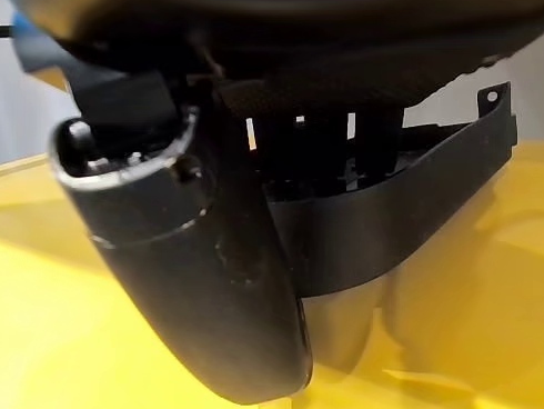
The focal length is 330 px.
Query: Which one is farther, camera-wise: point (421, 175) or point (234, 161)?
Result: point (421, 175)
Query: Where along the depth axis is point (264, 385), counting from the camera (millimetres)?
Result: 71
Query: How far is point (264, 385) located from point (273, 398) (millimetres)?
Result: 9
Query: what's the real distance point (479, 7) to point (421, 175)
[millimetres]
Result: 76
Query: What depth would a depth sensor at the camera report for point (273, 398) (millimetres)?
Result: 76
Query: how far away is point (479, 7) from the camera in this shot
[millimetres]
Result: 50
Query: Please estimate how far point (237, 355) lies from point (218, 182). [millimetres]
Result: 35
